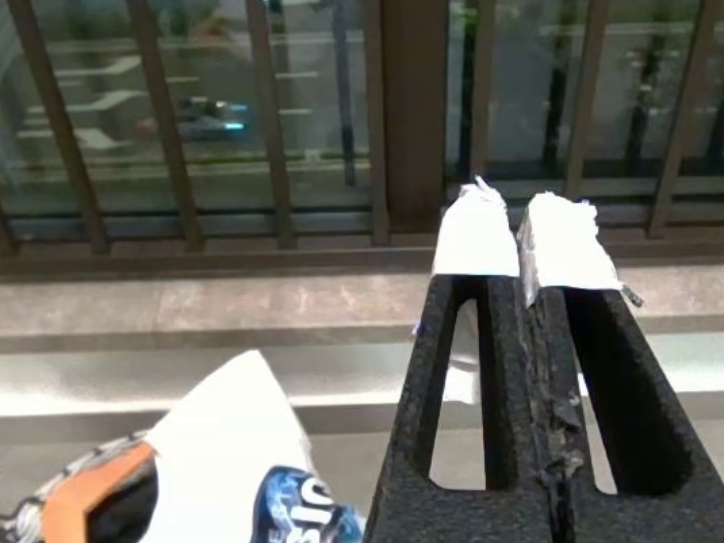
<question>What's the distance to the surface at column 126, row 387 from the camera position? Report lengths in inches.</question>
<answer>51.3 inches.</answer>
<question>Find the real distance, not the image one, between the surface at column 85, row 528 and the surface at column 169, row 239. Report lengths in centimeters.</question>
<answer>Roughly 42.0 centimeters in a straight line.</answer>
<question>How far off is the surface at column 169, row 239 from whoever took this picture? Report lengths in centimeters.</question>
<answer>121.1 centimeters or so.</answer>
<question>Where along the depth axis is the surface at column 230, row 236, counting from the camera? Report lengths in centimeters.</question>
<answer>The depth is 120.6 centimeters.</answer>
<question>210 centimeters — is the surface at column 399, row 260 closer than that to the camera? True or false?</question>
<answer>true</answer>
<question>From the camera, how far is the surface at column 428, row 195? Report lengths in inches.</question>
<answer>About 45.3 inches from the camera.</answer>
